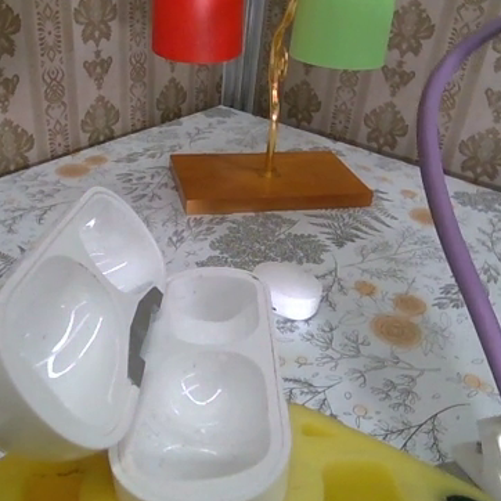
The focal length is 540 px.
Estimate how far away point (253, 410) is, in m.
0.067
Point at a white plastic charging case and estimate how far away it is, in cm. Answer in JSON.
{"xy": [198, 439], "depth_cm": 6.4}
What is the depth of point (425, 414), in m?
0.354
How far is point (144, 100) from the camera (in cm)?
77.9
